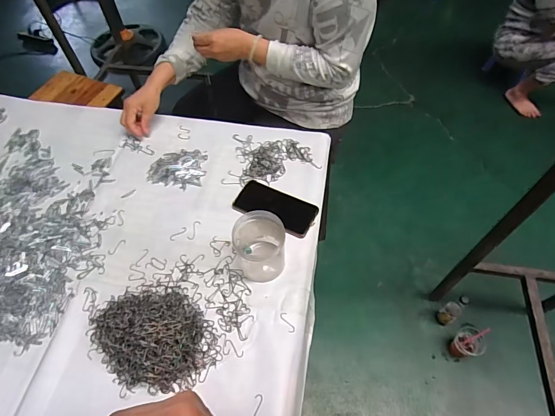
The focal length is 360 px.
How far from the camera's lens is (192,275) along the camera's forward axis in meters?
0.678

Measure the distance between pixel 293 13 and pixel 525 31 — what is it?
66.62 inches

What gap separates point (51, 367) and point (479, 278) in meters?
1.737

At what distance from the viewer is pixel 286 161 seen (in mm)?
816

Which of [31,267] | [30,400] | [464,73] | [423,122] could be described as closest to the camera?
[30,400]

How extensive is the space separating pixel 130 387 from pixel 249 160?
1.660ft

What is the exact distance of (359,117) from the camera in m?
1.906

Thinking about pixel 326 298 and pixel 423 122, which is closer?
pixel 326 298

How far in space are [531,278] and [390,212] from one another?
0.629 meters

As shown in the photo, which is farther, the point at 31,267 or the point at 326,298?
the point at 326,298

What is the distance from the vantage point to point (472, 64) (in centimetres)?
208.4

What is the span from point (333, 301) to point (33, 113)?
1.154 m

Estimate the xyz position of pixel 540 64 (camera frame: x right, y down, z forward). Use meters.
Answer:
(1.323, -0.722, 1.798)

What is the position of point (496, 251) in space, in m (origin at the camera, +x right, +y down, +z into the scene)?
(1.013, 0.202, 1.653)

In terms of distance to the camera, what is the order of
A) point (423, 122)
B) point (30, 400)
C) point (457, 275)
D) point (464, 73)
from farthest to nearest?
point (464, 73) → point (423, 122) → point (457, 275) → point (30, 400)

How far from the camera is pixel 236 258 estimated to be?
0.691 meters

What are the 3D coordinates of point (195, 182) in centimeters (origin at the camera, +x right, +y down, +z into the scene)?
(-18.3, -5.7, 79.8)

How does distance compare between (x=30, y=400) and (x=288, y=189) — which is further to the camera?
(x=288, y=189)

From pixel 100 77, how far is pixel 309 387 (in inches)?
68.41

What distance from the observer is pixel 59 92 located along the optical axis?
1281mm

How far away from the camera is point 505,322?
1419 mm

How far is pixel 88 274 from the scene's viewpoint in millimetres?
685

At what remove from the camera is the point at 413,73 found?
2.259 meters
